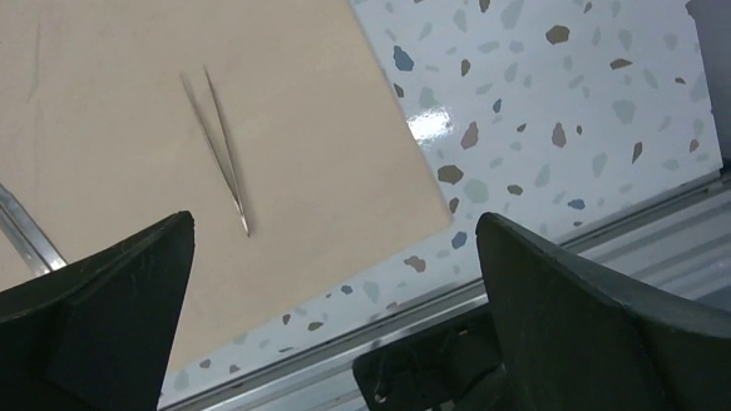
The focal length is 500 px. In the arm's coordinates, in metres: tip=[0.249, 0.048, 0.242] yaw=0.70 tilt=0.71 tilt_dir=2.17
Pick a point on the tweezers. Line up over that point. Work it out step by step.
Tweezers: at (237, 202)
Where the gripper would land: (314, 137)
Error right in the picture ≈ -0.060 m
Error up in the picture ≈ -0.049 m
Picture right, in the arm's axes = (cos(yaw), sin(yaw)) = (cos(0.70), sin(0.70)) = (0.765, 0.644)
Picture up, in the arm's axes = (-sin(yaw), cos(yaw)) = (-0.644, 0.765)
Move = error right · picture right + error up · picture up = -0.060 · (0.765, 0.644) + (-0.049) · (-0.644, 0.765) = (-0.014, -0.076) m
New position = tip + move = (0.249, 0.048) + (-0.014, -0.076) = (0.235, -0.028) m
Distance to move = √((-0.014)² + (-0.076)²) = 0.077 m
Lined up before the move (within 0.02 m)? 0.077 ≥ 0.02, so no
